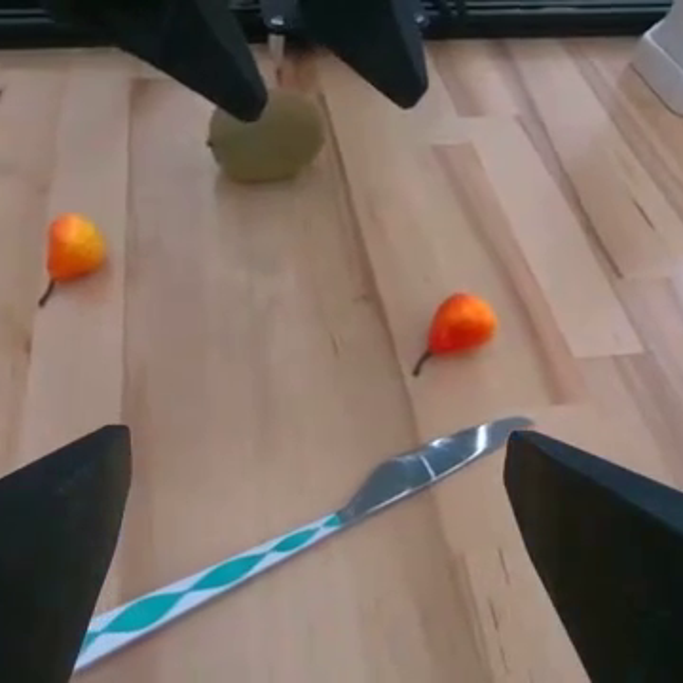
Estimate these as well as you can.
From the lens, the olive-brown fruit is about 36.3 cm away.
The horizontal offset in the image from the tool tip to the olive-brown fruit is 1.5 cm to the left.
